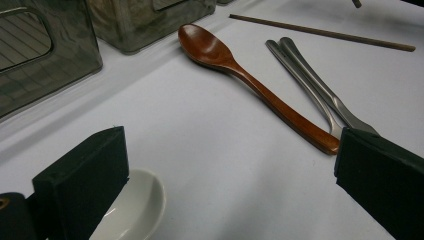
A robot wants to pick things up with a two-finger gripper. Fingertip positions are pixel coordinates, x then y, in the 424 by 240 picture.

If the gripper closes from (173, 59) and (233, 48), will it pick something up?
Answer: Yes

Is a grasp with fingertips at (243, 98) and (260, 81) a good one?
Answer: Yes

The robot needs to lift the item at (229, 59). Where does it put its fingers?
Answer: [[236, 93], [257, 78]]

